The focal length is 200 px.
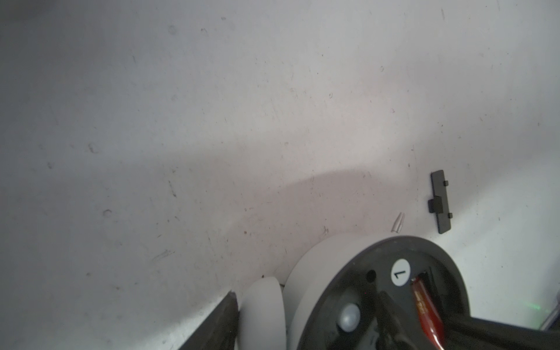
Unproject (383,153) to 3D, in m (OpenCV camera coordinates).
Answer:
(0.077, -0.022, 0.161)

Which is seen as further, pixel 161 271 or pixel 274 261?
pixel 274 261

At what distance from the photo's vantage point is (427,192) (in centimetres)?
17.9

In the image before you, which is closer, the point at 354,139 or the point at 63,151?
the point at 63,151

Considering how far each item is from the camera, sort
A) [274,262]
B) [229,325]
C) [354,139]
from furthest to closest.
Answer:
[354,139] > [274,262] > [229,325]

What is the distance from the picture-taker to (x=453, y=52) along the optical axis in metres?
0.19

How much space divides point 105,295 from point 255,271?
75 mm

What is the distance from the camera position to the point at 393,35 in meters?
0.17

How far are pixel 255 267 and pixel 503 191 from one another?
0.928 ft

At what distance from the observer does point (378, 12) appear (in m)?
0.16

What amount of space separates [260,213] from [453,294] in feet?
0.40

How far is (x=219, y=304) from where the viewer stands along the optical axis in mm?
82

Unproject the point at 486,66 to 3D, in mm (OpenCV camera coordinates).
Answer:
(213, -118, 212)

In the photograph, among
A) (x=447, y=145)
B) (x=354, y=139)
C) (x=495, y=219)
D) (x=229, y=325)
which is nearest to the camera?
(x=229, y=325)

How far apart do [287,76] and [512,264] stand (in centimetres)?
32.2

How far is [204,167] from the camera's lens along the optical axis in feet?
0.37

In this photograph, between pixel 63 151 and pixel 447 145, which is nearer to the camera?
pixel 63 151

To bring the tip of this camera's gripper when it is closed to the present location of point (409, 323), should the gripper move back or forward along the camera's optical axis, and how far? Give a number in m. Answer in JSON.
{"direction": "back", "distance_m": 0.025}

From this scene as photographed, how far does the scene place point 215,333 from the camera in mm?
67

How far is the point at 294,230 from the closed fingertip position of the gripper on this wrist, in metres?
0.04

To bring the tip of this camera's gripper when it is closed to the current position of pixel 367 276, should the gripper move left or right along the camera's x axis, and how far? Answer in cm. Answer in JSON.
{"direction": "right", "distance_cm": 3.5}

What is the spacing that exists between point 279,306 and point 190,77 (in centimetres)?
12.1

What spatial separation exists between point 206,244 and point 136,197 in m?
0.04

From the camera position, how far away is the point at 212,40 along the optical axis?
116 mm

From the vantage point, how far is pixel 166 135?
0.11 m

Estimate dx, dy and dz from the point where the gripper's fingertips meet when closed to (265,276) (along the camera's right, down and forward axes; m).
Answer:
(-0.016, 0.006, 0.030)

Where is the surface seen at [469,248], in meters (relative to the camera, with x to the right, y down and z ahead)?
(0.185, 0.064, 0.201)
